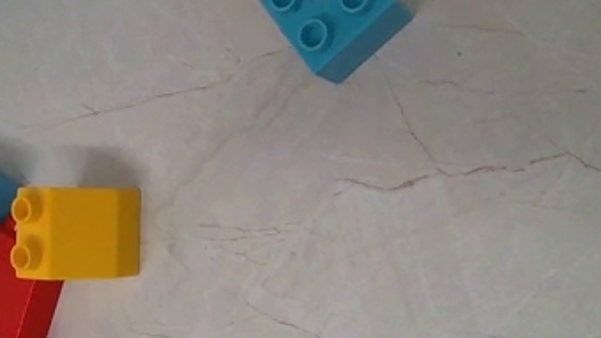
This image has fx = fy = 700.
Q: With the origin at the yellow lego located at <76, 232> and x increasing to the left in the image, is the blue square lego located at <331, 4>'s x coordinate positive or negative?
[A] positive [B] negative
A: B
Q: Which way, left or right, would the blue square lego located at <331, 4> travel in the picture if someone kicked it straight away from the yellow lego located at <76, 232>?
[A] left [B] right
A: B
